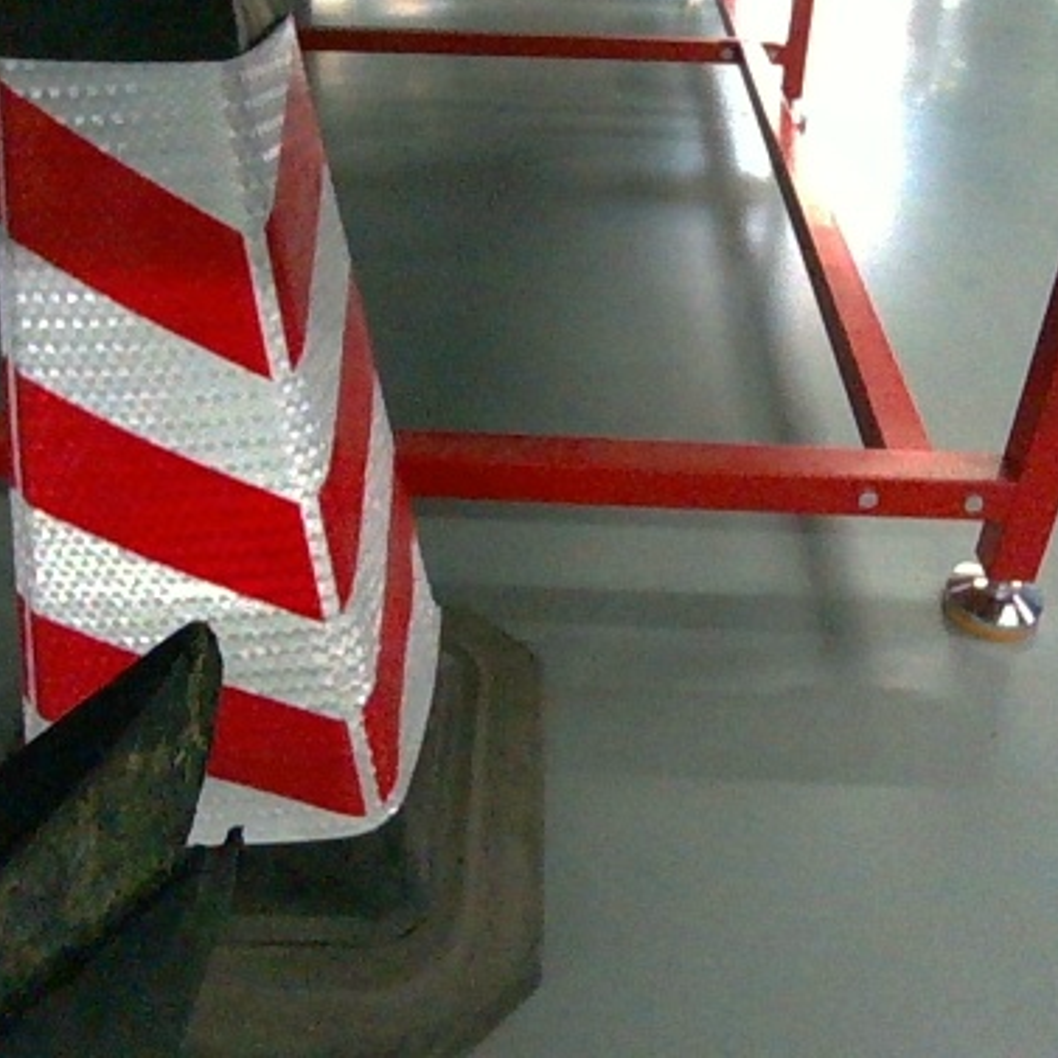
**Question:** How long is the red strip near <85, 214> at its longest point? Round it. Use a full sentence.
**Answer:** At full length, the red strip near <85, 214> measures close to 0.12 metres.

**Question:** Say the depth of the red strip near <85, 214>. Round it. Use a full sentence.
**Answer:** The red strip near <85, 214> is at a depth of 0.47 metres.

